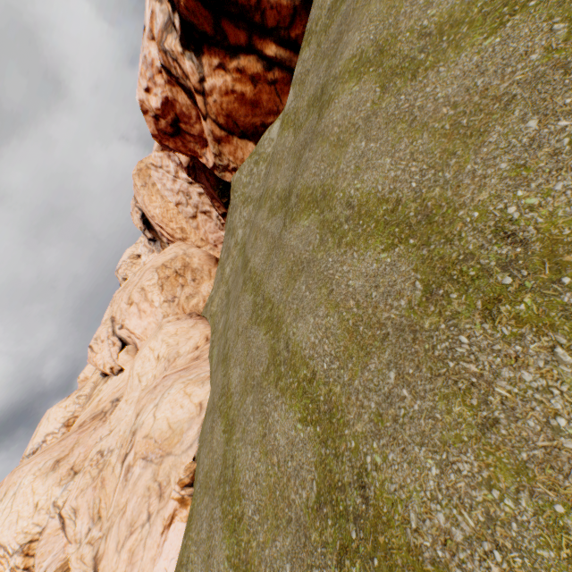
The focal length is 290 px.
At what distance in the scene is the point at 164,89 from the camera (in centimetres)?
2406

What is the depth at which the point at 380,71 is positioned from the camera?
584 cm

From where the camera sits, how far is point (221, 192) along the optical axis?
34031 mm

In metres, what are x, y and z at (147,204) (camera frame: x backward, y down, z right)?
(-66.25, -18.94, -31.99)

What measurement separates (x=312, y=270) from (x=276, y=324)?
1.79m

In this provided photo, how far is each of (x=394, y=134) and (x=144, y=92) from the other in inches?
1113

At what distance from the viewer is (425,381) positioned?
298 centimetres

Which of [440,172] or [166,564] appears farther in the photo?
[166,564]

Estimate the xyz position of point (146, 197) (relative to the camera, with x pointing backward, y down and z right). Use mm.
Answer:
(-65688, -20219, -32125)

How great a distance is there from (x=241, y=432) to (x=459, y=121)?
23.6ft

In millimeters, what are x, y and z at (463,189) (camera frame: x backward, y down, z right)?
(-3438, -1166, 2132)

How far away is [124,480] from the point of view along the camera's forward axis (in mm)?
12664

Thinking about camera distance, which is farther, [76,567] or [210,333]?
[210,333]

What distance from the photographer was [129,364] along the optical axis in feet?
114

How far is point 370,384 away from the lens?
3.70 m

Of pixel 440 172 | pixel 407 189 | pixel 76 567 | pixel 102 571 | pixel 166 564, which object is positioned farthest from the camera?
pixel 76 567

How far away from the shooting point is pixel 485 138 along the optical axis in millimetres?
3404

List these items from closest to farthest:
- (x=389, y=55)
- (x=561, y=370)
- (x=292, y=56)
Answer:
(x=561, y=370) < (x=389, y=55) < (x=292, y=56)

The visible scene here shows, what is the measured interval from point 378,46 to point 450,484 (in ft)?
25.3

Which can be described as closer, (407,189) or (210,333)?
(407,189)

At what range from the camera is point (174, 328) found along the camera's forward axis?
22.1 metres

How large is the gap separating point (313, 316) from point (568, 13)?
483 centimetres

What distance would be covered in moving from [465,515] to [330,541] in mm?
1866
